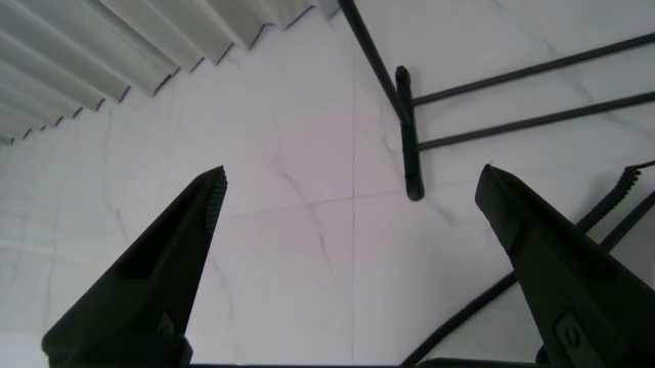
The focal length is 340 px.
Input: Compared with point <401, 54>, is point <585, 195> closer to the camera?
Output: yes
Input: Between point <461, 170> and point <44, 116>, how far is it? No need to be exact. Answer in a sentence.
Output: It comes to 2.27 m.
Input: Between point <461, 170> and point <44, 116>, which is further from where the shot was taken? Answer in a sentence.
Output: It's point <44, 116>.
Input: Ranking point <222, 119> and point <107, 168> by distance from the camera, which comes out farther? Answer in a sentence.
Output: That would be point <107, 168>.
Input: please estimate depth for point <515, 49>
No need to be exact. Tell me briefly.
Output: Depth: 0.85 m.
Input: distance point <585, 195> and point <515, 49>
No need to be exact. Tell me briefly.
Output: About 0.42 m, straight-line.
